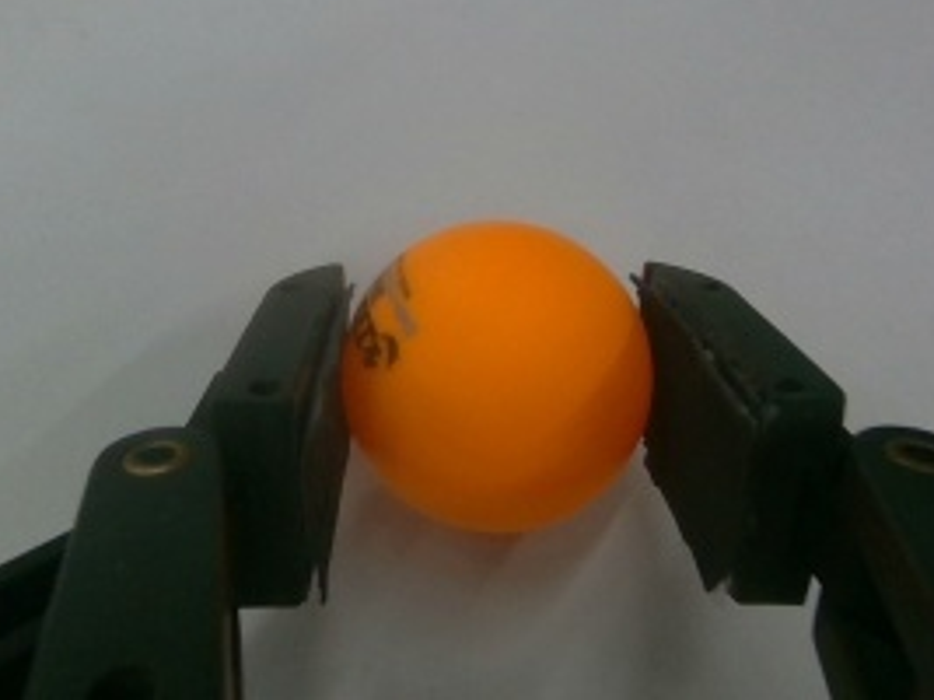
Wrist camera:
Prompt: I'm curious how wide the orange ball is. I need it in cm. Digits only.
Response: 3.2

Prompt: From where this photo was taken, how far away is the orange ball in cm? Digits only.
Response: 7.2

